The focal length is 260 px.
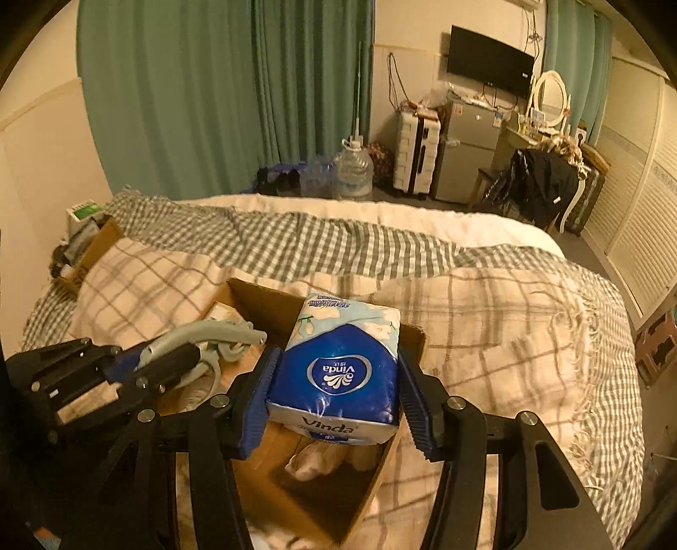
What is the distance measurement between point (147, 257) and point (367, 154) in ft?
4.532

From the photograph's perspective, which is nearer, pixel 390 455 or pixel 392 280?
pixel 390 455

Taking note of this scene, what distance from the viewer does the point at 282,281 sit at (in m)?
0.339

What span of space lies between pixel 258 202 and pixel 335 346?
1.863 feet

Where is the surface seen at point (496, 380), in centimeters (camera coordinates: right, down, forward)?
(15.0, 9.2, 20.1)

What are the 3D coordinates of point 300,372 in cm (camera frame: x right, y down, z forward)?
(-1.5, 3.4, 9.7)

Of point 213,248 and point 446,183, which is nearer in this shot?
point 213,248

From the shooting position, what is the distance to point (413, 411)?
3.16 inches

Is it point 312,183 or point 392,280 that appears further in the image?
point 312,183

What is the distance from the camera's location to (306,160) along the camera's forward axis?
6.095 feet

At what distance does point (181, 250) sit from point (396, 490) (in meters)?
0.427

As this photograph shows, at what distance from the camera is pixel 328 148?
5.821 ft

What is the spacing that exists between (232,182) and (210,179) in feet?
0.844

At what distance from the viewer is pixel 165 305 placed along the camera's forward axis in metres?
0.285

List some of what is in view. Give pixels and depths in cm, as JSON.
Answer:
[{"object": "Vinda tissue pack", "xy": [338, 372], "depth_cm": 9.6}, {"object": "cardboard box", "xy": [377, 477], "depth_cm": 12.5}]

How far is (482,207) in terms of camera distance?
104.1cm

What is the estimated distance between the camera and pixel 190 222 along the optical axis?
43.3 centimetres

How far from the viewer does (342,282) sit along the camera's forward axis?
32.9 centimetres
